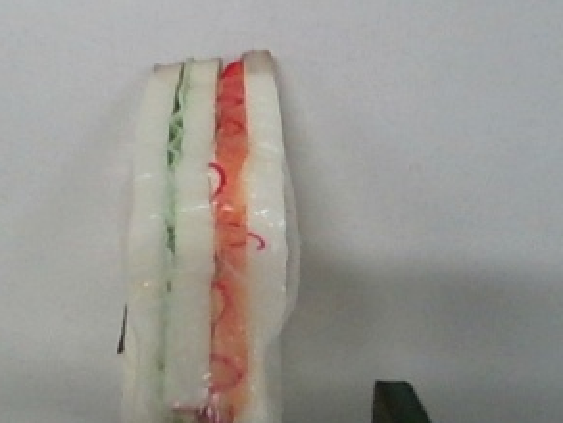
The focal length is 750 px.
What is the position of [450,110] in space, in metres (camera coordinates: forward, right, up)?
(0.286, 0.063, 0.039)

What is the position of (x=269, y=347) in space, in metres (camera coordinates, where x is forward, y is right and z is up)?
(0.216, -0.004, -0.038)

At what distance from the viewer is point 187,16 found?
10.93 inches

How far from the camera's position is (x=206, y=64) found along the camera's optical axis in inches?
10.86

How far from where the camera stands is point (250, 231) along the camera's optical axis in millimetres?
228

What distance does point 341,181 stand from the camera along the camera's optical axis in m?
0.289

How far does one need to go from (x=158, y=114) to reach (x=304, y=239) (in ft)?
0.246

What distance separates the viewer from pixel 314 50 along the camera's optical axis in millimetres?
281

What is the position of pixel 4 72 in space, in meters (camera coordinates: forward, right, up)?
(0.279, -0.108, 0.054)

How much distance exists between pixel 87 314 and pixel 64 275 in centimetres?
1.8

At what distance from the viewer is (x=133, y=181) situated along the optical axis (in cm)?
24.6

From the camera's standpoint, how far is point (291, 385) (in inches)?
11.82

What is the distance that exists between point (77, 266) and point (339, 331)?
0.346 feet

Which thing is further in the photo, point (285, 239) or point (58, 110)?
point (58, 110)

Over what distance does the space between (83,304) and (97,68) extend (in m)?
0.093

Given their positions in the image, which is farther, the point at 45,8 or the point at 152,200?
the point at 45,8

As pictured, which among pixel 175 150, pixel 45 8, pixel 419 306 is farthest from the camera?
pixel 419 306

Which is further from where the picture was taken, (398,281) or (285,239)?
(398,281)

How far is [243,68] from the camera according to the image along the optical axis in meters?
0.273

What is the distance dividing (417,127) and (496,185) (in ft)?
0.121

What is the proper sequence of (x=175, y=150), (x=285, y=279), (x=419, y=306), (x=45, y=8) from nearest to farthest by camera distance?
(x=285, y=279) → (x=175, y=150) → (x=45, y=8) → (x=419, y=306)

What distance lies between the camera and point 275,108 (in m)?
0.259

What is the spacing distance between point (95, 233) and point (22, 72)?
0.069 meters
